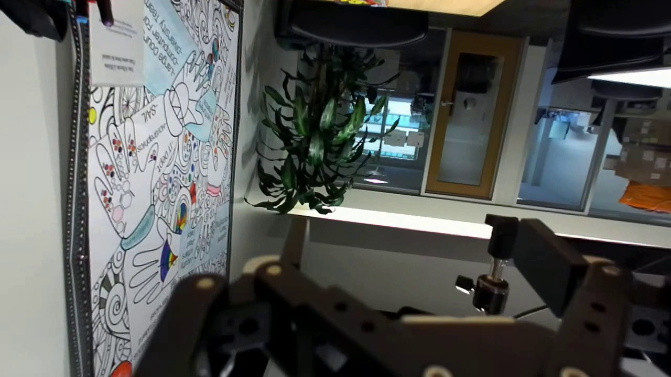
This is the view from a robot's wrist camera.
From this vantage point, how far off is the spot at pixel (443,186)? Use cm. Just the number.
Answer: 588.5
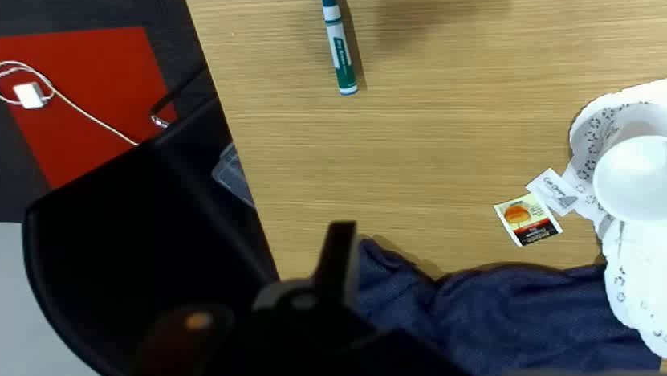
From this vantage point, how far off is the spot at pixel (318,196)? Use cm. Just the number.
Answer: 76.5
